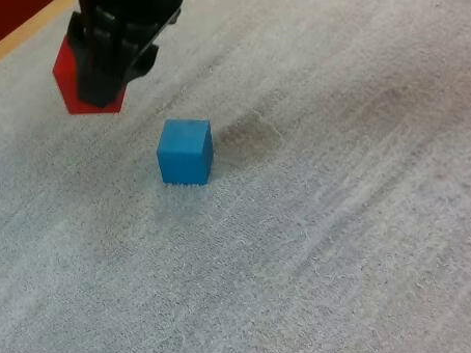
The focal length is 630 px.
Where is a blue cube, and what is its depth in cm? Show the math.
Location: (186, 152)
Edge pixels: (185, 119), (185, 184)
Span in the image = 184 − 119 = 65 px
Physical span ≈ 5.4 cm
Distance = focal length × physical span / span in the image = 630 × 5.4 / 65 = 52.3 cm
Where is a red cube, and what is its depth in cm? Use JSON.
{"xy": [70, 84], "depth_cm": 38.8}
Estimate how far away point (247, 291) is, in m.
0.47
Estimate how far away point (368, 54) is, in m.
0.60
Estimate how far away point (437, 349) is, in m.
0.41
